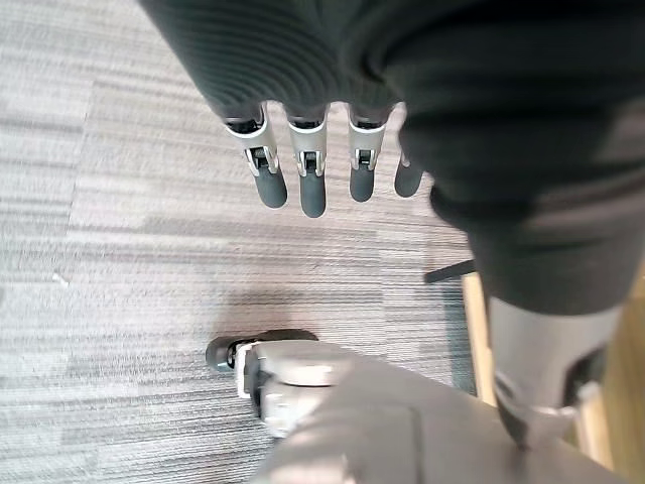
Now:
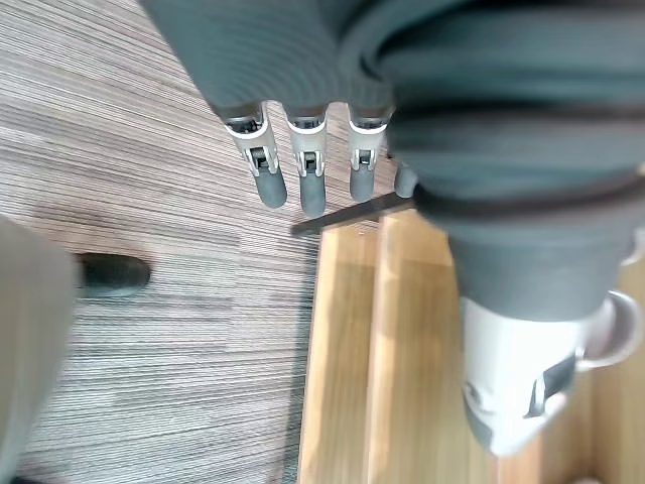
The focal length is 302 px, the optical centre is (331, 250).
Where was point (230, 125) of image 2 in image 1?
on the gripper
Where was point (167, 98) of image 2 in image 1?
hidden
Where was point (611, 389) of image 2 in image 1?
out of view
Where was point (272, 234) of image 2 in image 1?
[410, 283]
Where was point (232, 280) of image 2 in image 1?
[384, 335]
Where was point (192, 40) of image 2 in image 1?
on the gripper
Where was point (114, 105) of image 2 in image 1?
hidden
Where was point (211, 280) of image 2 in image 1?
[366, 338]
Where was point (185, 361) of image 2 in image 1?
hidden
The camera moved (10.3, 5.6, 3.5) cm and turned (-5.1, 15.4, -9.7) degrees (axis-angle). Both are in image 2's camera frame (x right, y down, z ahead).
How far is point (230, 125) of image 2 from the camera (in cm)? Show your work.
Same point in image 1: it moves with the camera, so can't triangulate
Depth by eye ≈ 12.5 cm
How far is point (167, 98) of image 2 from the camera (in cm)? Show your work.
Same point in image 1: hidden, so can't triangulate
Depth by eye ≈ 52.5 cm
